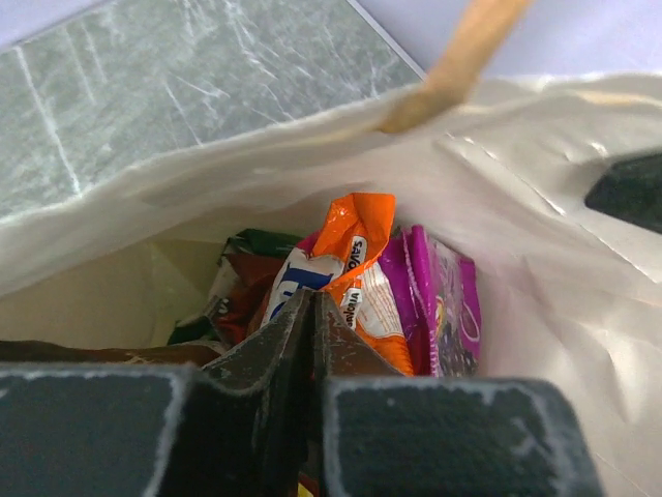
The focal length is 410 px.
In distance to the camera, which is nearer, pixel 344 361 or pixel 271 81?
pixel 344 361

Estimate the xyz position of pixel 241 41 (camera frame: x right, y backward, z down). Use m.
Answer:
(-0.096, -0.436, -0.227)

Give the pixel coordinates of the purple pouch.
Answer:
(445,300)

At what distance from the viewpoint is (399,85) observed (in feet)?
1.53

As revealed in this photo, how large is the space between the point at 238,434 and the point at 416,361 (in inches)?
5.33

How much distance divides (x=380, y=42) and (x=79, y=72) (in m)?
0.32

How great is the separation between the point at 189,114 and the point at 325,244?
306 millimetres

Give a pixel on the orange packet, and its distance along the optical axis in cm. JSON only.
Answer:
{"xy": [358, 238], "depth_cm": 16.2}

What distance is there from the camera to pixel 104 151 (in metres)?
0.37

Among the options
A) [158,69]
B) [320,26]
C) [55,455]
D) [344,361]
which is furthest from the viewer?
[320,26]

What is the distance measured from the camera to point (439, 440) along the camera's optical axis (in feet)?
0.10

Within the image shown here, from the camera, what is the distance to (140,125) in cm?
38.7

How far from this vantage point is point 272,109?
423 millimetres

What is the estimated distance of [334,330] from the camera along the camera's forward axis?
10.2 cm

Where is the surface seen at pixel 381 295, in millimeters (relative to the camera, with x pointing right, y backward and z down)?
(21, -166, 18)

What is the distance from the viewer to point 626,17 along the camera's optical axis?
0.34 m

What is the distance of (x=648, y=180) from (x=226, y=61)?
428 millimetres

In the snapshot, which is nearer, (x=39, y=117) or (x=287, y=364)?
(x=287, y=364)

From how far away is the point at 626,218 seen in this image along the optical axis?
90 millimetres
